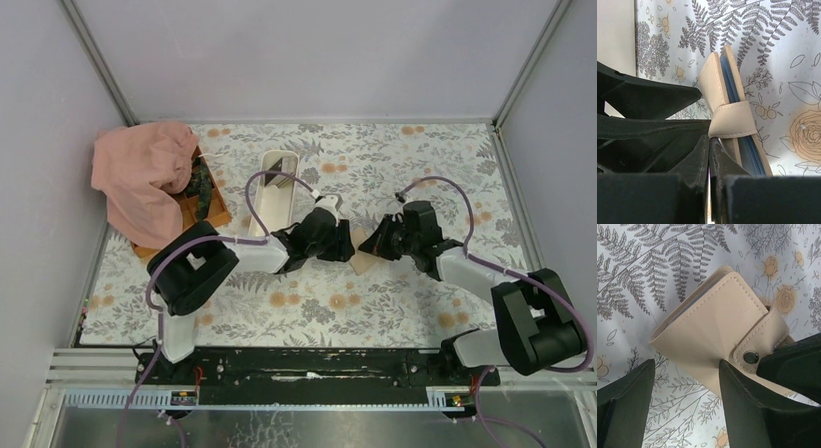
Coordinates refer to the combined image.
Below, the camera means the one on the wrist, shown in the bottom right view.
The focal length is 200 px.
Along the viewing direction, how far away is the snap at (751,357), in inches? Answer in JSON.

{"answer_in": 5}

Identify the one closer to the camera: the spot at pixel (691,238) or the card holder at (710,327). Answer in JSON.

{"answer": "card holder at (710,327)"}

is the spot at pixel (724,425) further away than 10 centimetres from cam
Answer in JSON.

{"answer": true}

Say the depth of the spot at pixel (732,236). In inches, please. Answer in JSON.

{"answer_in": 7}

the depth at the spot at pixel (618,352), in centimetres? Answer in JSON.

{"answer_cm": 13}

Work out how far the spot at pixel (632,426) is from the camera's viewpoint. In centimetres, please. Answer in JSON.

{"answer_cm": 9}

